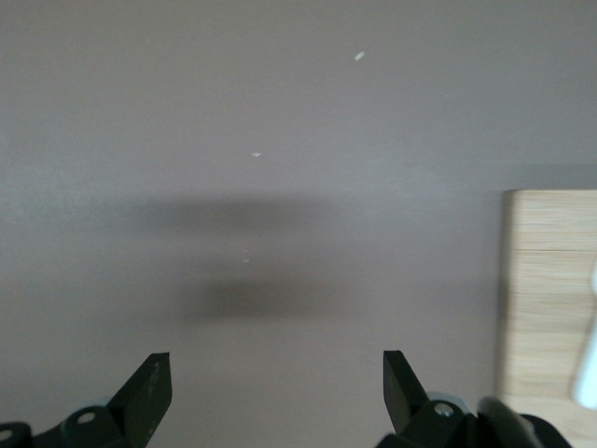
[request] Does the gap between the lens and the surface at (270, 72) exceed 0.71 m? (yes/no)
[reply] No
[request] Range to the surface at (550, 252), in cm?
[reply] 30.7 cm
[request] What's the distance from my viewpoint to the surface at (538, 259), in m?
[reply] 0.308 m
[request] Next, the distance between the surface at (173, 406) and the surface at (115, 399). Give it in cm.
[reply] 26.5 cm
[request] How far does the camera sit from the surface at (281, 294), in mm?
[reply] 332 mm
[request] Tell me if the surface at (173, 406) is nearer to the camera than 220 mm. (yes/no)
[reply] No
